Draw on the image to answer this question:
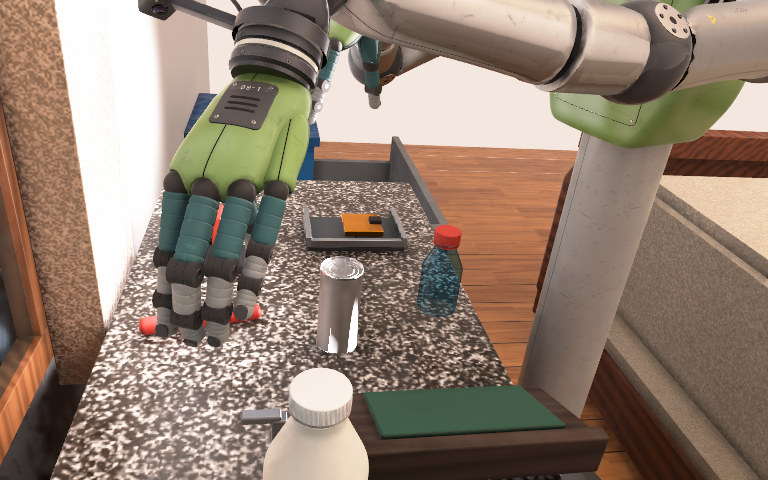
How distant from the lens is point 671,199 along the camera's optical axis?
172.8cm

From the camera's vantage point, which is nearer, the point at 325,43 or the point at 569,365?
the point at 325,43

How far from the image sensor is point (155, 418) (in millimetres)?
659

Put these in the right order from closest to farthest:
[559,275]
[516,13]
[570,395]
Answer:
[516,13], [559,275], [570,395]

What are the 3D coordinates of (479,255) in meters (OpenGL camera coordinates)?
(0.442, -0.072, -2.747)

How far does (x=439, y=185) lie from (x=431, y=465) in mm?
2937

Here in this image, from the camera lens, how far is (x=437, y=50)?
1.513ft

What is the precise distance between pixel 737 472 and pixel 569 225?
2.619ft

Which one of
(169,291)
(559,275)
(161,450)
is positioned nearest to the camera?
(169,291)

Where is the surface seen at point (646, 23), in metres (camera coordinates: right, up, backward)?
(0.227, 0.187, -0.514)

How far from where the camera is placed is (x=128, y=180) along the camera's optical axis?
142.4 centimetres

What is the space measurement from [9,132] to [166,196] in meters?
0.43

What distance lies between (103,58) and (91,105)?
0.09 m

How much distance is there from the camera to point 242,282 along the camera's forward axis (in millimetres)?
345

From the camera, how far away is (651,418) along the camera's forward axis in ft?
5.18

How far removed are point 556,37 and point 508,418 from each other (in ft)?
1.29

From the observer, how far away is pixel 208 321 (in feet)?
1.15

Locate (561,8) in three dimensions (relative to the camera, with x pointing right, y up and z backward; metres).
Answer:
(0.142, 0.185, -0.474)

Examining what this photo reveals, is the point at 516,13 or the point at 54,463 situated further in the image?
the point at 54,463

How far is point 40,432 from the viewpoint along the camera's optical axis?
2.876 ft

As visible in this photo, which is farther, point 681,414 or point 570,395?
point 681,414

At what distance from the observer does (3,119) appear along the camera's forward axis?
2.119 ft

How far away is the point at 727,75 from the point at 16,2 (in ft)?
2.40
